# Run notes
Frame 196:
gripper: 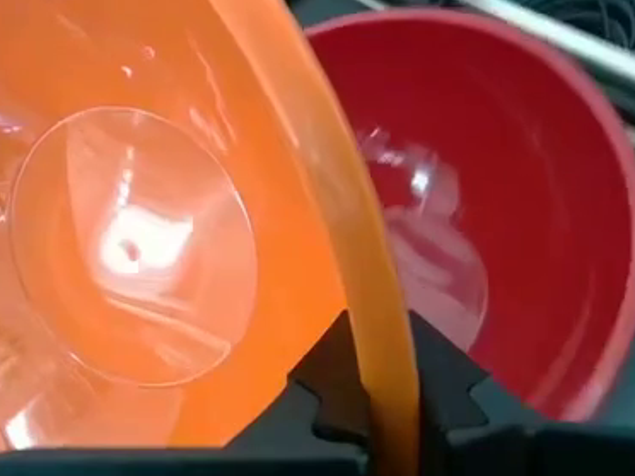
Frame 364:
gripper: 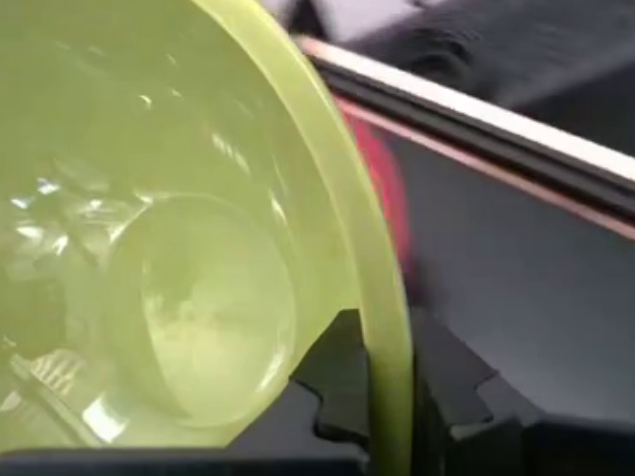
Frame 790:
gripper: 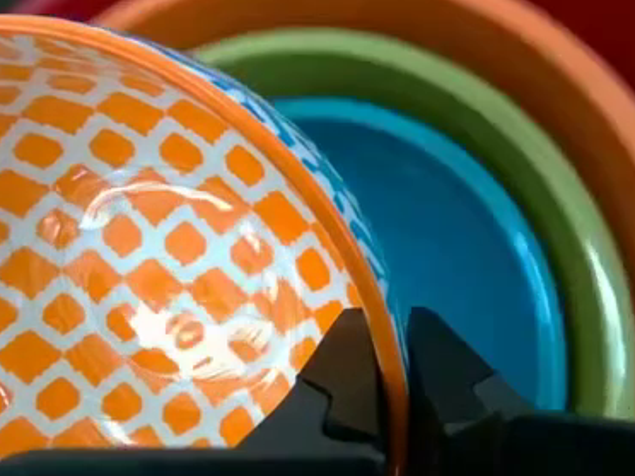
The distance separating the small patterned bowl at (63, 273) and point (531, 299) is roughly 12 cm.
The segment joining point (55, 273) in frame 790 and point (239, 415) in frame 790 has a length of 6 cm.
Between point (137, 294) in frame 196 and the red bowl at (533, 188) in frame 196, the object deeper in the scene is the red bowl at (533, 188) in frame 196.
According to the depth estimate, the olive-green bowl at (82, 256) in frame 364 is 18 cm from the camera.
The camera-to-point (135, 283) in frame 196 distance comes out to 15 cm.
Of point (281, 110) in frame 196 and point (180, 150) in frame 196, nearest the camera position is point (281, 110) in frame 196.
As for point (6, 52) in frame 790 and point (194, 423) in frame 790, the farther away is point (194, 423) in frame 790.
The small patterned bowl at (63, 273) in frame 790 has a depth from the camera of 14 cm.
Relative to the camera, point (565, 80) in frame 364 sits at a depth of 68 cm.
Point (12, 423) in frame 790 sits 13 cm from the camera.
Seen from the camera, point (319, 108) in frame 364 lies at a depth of 9 cm.
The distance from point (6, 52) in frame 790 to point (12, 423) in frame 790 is 9 cm.
